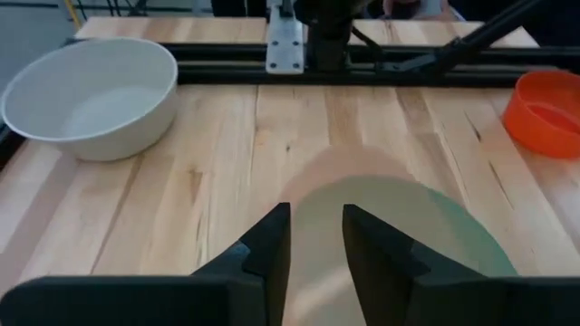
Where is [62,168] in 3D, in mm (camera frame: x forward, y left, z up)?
(319, 252, -3)

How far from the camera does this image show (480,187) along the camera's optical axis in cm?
31.1

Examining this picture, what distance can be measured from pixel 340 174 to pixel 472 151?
6.38 inches

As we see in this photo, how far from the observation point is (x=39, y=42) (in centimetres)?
211.4

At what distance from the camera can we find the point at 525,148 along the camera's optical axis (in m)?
0.34

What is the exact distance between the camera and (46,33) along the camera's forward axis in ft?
7.17

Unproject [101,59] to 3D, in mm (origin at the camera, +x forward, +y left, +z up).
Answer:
(359, 235, 132)

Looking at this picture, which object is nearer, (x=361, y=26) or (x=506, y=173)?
(x=506, y=173)

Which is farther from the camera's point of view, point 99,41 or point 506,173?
point 99,41

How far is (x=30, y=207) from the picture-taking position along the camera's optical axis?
289 mm

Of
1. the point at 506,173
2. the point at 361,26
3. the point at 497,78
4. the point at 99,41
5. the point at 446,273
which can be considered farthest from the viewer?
the point at 361,26

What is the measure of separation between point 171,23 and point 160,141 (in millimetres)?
279

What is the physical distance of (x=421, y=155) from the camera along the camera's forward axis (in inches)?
13.25

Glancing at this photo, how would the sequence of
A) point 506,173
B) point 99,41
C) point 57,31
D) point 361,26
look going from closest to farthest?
point 506,173, point 99,41, point 361,26, point 57,31

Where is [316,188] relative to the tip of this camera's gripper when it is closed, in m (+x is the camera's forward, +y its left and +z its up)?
(0.198, -0.015, -0.005)

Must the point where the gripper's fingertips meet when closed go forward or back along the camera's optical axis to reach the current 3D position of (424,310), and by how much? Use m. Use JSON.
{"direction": "back", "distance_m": 0.055}

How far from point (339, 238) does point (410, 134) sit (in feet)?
0.55

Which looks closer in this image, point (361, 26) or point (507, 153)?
point (507, 153)

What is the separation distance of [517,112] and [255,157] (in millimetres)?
312

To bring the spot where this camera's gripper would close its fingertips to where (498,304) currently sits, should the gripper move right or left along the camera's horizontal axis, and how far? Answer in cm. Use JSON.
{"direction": "right", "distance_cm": 1.7}

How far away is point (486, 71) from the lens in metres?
0.41

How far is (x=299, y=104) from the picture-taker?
0.39 meters

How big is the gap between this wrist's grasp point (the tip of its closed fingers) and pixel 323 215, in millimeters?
183

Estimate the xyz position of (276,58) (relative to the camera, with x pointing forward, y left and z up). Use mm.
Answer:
(408, 22, 150)

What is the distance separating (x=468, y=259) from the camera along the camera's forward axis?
0.26m

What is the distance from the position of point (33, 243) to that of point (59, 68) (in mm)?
200

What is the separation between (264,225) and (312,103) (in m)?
0.32
